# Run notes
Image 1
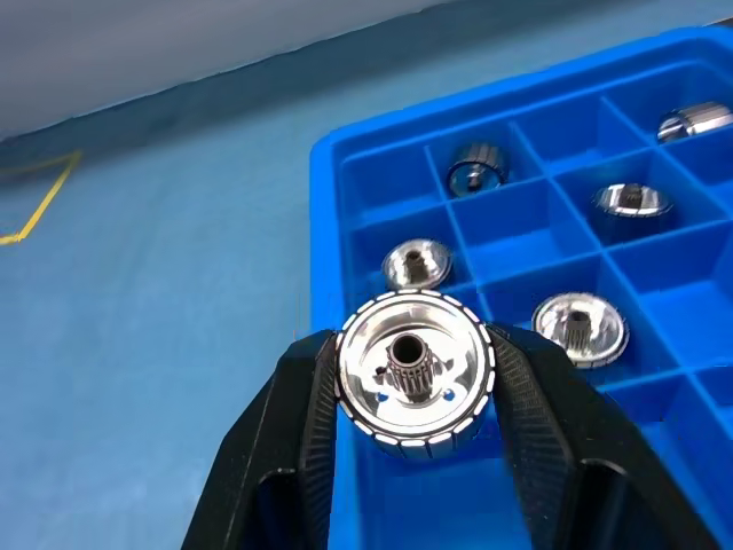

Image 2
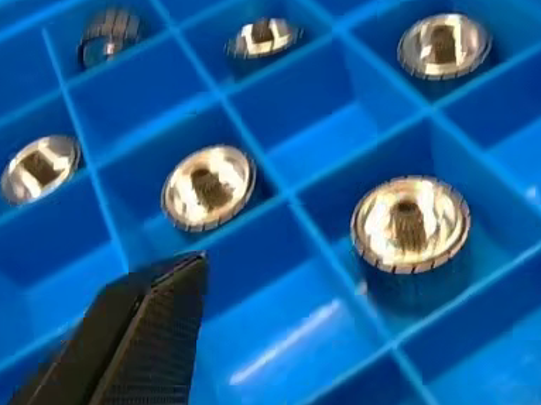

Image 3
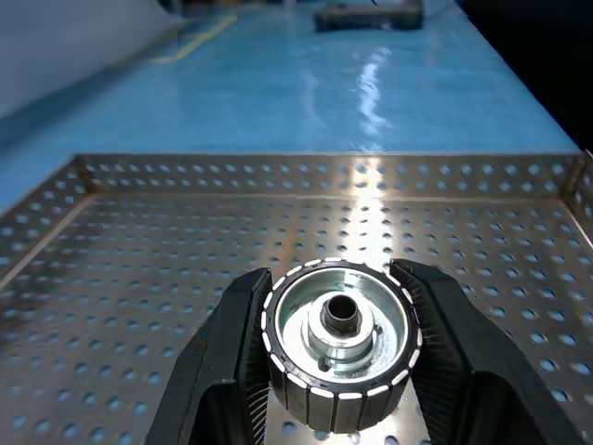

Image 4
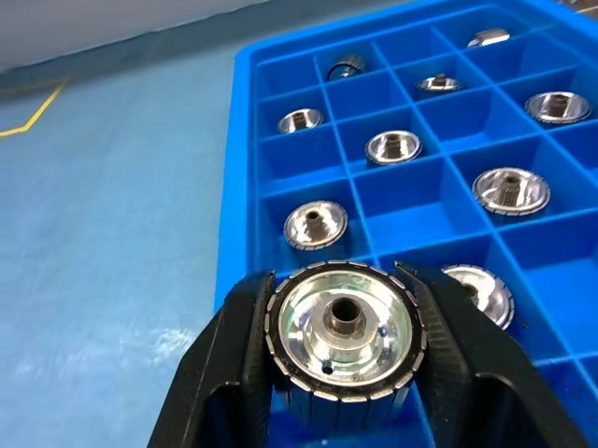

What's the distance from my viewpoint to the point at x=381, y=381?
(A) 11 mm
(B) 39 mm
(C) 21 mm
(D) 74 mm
D
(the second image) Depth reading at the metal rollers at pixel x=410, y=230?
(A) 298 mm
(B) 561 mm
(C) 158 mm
C
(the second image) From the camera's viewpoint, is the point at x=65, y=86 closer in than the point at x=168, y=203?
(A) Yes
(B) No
B
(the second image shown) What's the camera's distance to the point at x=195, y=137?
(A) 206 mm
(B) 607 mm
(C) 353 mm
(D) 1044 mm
A
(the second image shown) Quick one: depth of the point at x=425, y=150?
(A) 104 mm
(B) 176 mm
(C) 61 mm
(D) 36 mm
B
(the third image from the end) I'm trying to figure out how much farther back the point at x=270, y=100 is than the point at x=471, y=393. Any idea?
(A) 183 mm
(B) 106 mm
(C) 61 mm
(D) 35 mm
C
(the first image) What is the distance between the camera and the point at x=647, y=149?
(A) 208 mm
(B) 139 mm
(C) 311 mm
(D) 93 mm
A
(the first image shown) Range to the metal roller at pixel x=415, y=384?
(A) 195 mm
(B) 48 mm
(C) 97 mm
C
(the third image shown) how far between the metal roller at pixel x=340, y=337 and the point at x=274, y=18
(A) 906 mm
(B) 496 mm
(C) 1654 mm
A
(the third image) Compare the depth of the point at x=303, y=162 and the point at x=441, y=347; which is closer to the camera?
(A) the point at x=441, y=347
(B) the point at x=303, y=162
A
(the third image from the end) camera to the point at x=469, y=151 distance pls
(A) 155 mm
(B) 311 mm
A
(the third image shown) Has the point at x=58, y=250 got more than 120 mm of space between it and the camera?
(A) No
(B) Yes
B
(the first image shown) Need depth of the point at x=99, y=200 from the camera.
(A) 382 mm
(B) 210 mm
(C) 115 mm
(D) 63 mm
A
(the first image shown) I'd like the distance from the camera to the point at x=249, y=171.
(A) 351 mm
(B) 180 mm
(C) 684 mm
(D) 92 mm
A
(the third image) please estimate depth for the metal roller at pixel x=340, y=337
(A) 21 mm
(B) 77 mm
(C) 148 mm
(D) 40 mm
B
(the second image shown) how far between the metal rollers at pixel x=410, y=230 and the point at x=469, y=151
29 mm
